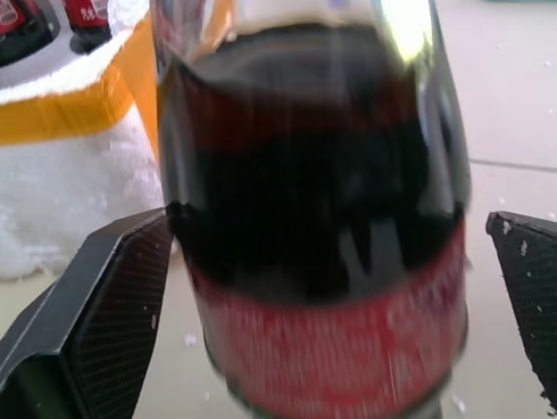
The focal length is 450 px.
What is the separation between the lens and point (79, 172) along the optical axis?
15.3cm

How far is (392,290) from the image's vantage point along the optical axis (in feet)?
0.227

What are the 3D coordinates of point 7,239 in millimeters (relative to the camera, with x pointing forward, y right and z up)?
(181, -112, -12)

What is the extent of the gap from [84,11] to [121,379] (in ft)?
0.629

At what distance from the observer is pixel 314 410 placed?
73 mm

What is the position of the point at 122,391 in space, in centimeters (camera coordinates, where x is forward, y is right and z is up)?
(6.8, -2.4, -2.8)

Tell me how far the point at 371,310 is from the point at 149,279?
39 millimetres

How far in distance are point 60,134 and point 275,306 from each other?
109mm

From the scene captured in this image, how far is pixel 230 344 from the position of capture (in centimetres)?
7.5

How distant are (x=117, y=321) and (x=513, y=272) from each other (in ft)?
0.246

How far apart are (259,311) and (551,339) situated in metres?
0.051

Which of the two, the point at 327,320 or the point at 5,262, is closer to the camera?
the point at 327,320

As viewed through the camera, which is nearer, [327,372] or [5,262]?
[327,372]

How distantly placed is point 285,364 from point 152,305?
0.090 ft

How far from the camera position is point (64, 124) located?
0.452ft

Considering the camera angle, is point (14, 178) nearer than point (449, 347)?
No

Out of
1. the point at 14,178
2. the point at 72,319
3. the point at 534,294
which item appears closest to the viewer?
the point at 72,319

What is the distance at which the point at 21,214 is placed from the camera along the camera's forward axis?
169 millimetres

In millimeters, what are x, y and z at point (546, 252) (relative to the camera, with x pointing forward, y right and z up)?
(80, 47, -7)

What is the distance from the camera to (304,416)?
0.075 metres

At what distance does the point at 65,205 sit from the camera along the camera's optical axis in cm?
16.4

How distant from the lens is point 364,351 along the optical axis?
0.223 feet

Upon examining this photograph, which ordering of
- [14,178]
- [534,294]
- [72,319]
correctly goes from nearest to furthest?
1. [72,319]
2. [534,294]
3. [14,178]
